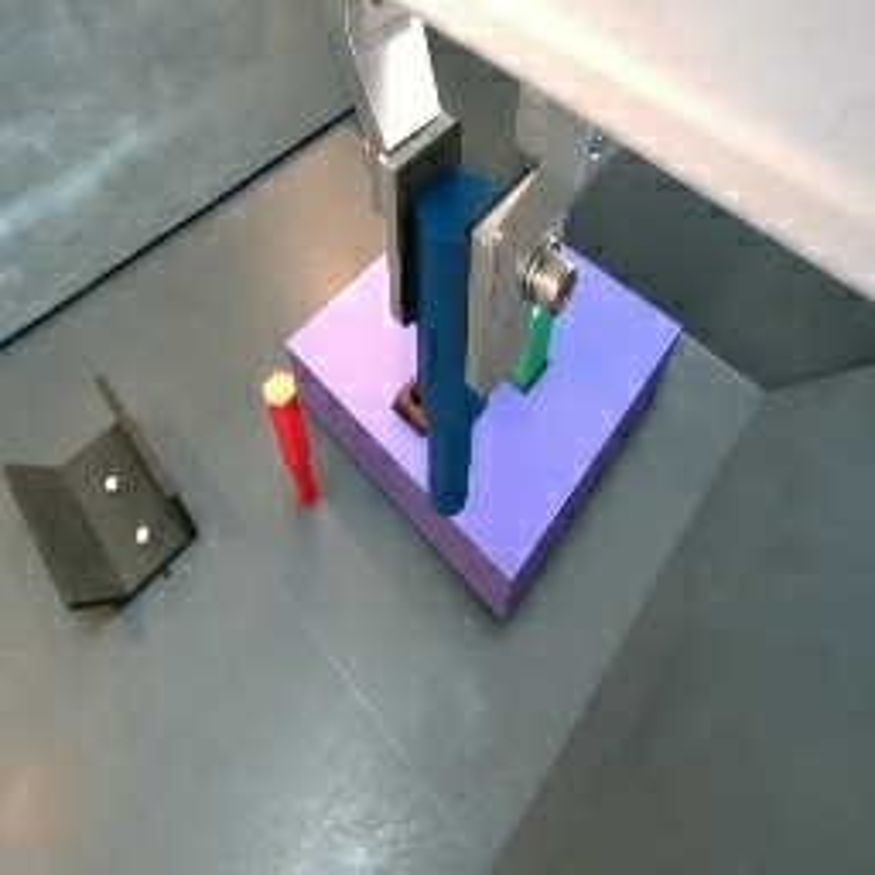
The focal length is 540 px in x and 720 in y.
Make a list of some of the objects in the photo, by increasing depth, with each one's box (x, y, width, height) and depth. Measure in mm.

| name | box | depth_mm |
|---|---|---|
| purple block | [287, 250, 393, 369] | 380 |
| black angled bracket | [3, 376, 195, 232] | 413 |

